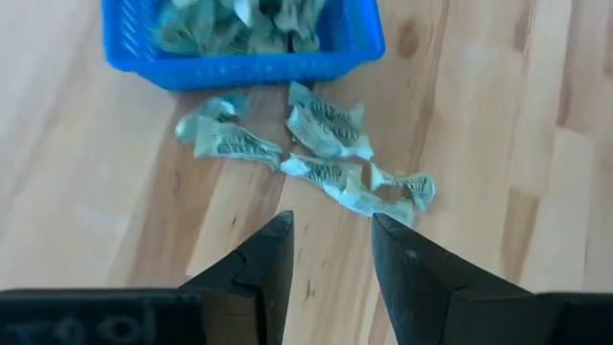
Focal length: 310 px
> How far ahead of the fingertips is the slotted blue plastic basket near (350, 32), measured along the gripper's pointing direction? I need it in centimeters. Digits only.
12.4
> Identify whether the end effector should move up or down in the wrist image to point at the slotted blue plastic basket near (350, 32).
up
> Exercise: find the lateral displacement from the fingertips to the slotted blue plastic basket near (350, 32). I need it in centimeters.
1.6 right
